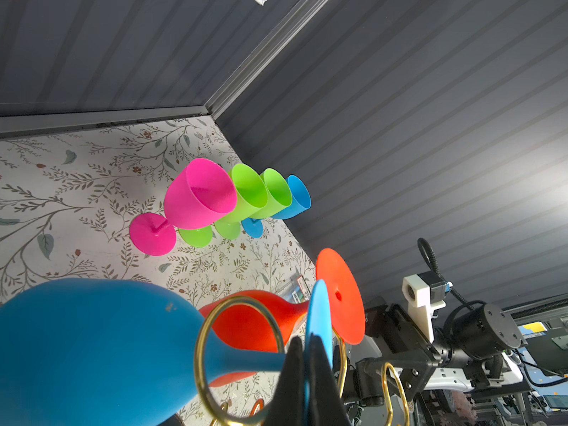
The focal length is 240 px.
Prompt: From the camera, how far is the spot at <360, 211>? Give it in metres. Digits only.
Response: 0.735

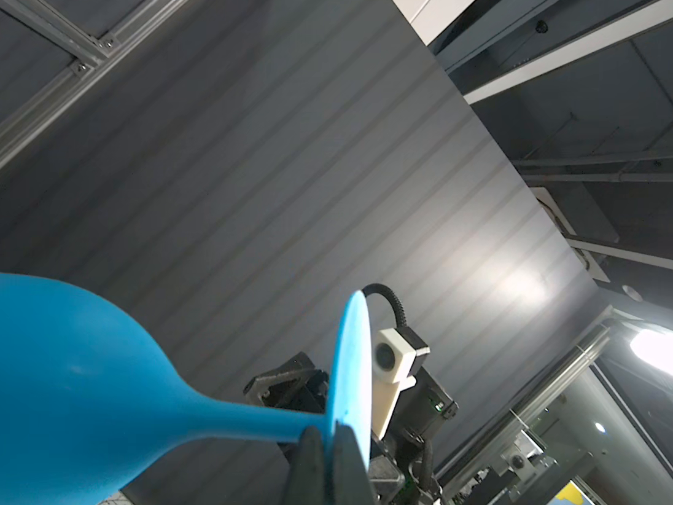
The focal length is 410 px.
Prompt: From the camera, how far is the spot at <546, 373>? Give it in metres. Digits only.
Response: 0.903

